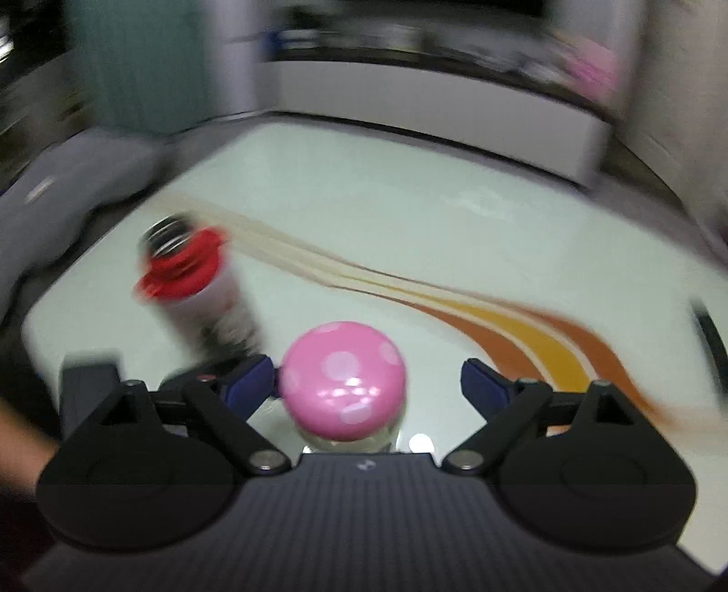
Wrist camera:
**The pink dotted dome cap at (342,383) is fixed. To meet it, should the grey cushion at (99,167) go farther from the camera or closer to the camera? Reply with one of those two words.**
closer

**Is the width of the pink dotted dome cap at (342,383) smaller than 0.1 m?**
yes

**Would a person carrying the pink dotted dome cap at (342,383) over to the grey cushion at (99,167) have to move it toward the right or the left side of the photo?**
left

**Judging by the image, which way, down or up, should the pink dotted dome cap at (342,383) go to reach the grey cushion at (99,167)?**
up

